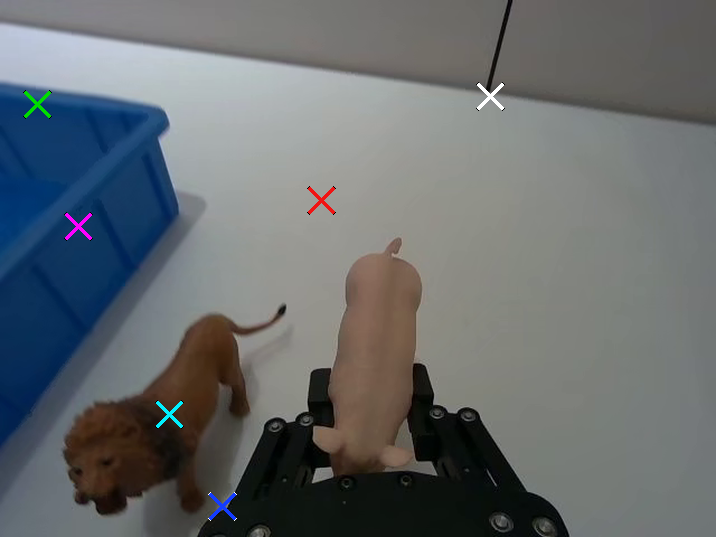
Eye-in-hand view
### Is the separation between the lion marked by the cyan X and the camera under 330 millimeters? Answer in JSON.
{"result": true}

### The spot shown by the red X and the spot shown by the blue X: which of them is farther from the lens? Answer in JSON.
{"result": "spot shown by the red X"}

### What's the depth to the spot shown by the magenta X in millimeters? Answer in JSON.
{"result_mm": 209}

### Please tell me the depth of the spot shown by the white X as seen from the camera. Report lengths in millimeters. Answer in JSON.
{"result_mm": 440}

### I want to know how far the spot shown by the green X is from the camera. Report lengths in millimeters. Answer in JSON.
{"result_mm": 268}

